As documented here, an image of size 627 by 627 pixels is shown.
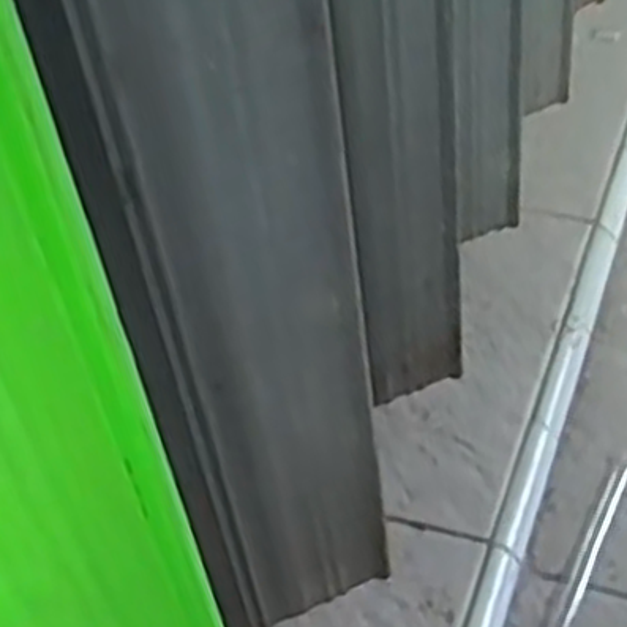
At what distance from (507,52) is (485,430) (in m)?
0.23

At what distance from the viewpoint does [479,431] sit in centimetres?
71.0

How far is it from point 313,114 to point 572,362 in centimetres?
41.3

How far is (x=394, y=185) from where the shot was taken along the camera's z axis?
0.58 m

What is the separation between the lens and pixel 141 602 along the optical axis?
0.35 metres

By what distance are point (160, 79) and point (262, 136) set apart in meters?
0.04

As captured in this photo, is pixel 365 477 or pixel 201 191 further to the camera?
pixel 365 477

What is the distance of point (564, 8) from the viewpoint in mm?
817

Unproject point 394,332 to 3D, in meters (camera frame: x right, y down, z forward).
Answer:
(0.046, 0.011, 0.648)

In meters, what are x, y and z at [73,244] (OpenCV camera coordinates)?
(-0.051, -0.015, 0.261)

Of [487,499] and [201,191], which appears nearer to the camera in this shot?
[201,191]

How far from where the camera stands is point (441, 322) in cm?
65.8

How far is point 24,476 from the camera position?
0.30 meters

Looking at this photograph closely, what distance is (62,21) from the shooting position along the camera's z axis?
34.9 cm

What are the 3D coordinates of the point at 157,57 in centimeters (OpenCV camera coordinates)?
(-4.6, -7.7, 36.6)

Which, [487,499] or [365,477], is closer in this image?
[365,477]

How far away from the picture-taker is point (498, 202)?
76.0 cm

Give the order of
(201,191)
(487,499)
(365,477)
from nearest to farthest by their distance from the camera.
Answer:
(201,191) < (365,477) < (487,499)

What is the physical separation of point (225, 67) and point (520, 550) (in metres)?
0.39

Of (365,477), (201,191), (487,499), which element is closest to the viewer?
(201,191)

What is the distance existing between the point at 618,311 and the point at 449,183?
10.24 inches

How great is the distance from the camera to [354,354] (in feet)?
1.58

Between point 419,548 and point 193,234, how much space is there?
12.07 inches
